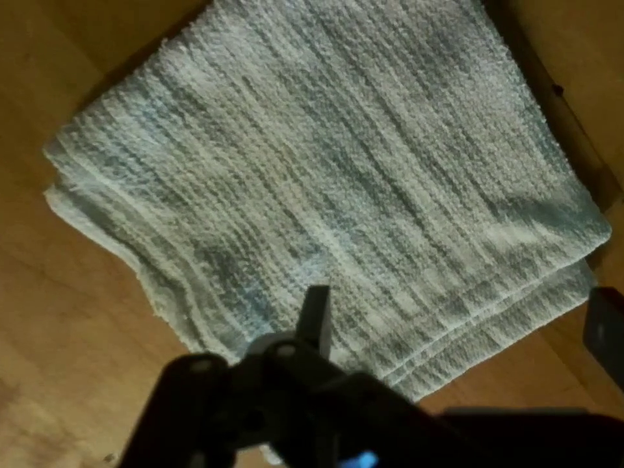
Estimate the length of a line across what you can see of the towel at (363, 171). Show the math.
Actual size ≈ 20.2 cm
Edge pixels: (150, 300), (522, 77)
Size in pixels = √((522 − 150)² + (300 − 77)²) = 434 px
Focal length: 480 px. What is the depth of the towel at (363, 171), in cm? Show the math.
Depth = focal length × actual size / size in pixels = 480 × 20.2 / 434 = 22.3 cm
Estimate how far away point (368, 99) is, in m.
0.208
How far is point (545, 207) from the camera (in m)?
0.227
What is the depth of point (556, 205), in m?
0.227
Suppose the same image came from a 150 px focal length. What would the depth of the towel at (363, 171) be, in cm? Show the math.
Depth = focal length × actual size / size in pixels = 150 × 20.2 / 434 = 7.0 cm
